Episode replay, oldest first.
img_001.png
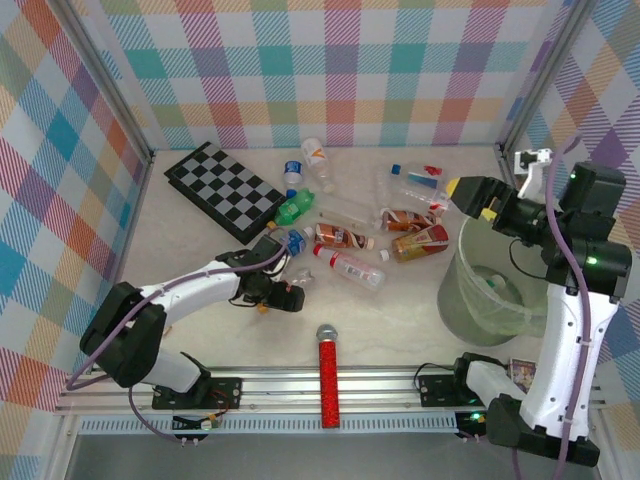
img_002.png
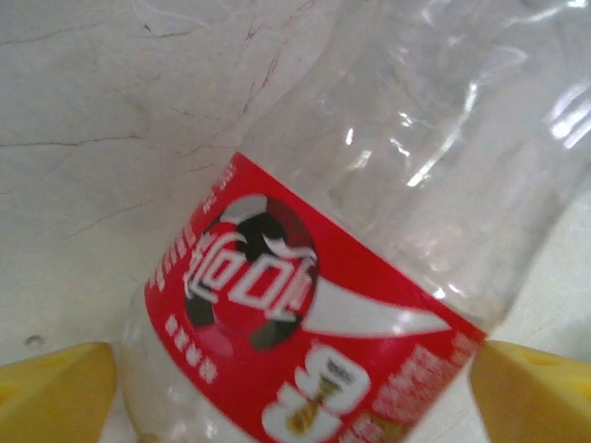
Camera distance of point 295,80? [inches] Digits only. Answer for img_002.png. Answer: 3.9
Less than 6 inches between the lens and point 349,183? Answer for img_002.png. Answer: Yep
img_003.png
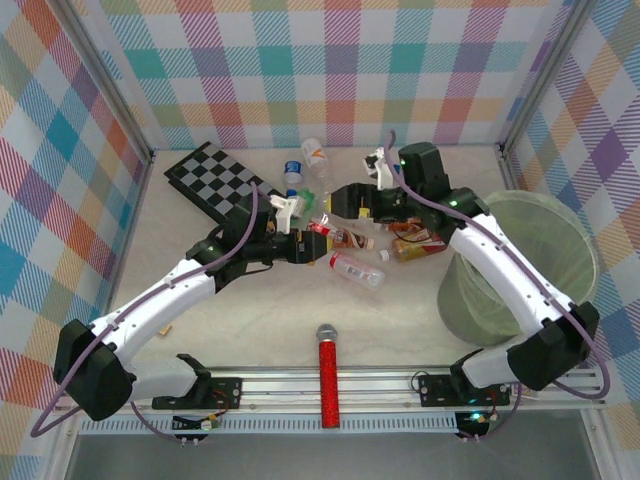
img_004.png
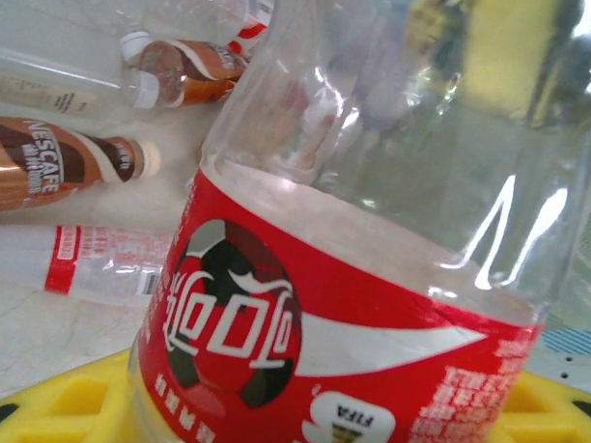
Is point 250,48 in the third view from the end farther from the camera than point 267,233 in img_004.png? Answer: Yep
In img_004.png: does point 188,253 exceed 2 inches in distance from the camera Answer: Yep
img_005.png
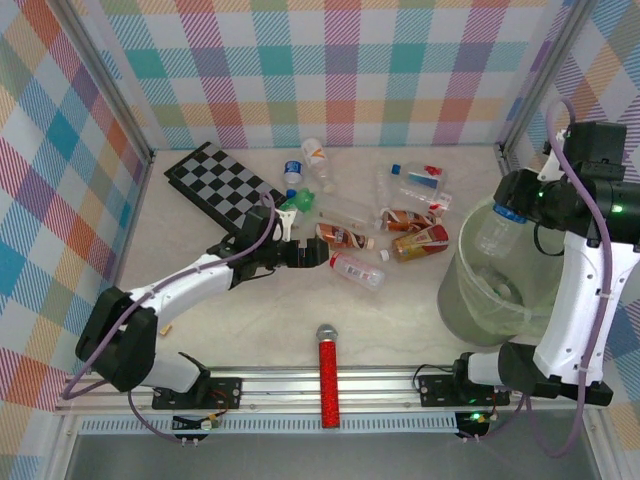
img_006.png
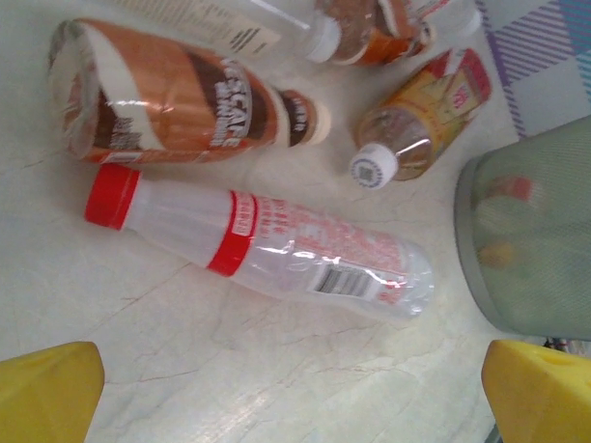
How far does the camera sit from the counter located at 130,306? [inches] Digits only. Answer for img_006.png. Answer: 7.4
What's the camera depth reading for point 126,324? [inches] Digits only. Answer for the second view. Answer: 4.1
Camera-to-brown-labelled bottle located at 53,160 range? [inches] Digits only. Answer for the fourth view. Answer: 9.1
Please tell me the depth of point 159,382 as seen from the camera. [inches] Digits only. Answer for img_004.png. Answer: 2.4
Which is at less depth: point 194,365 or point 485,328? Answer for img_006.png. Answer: point 194,365
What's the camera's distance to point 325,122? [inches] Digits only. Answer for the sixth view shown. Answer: 10.1
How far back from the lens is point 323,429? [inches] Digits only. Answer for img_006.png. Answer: 9.8
